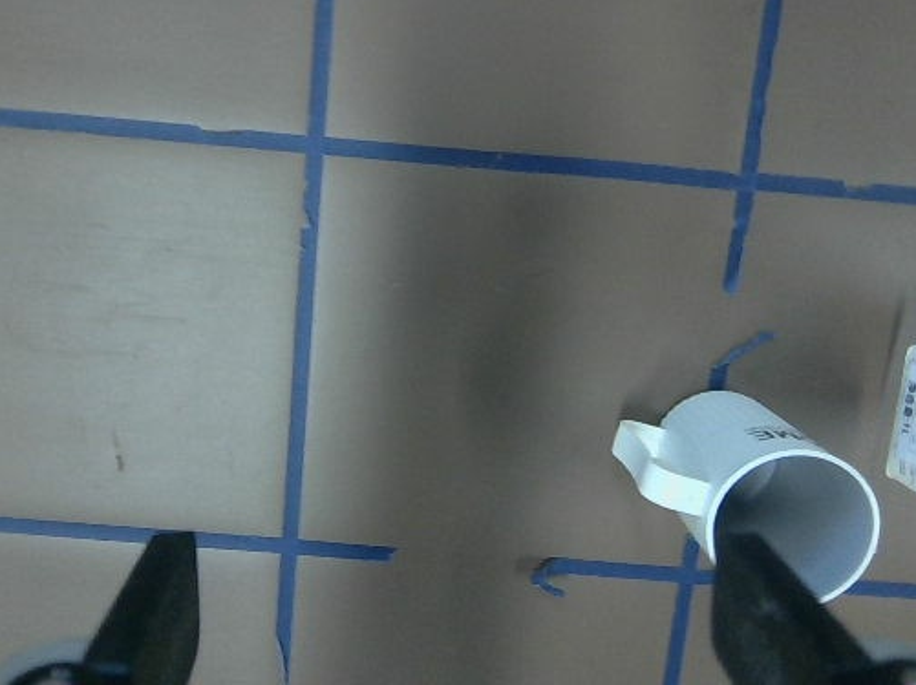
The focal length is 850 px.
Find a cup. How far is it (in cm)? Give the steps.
Pixel: (726, 464)
Edges: (706, 549), (791, 425)
Size in pixels = sqrt((791 - 706)^2 + (549 - 425)^2) = 150 px
Actual size: about 8.3 cm
Distance from the camera = focal length * actual size / size in pixels = 850 * 8.3 / 150 = 47.0 cm
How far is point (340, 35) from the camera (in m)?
0.479
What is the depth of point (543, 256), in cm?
49.7
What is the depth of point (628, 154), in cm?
48.9
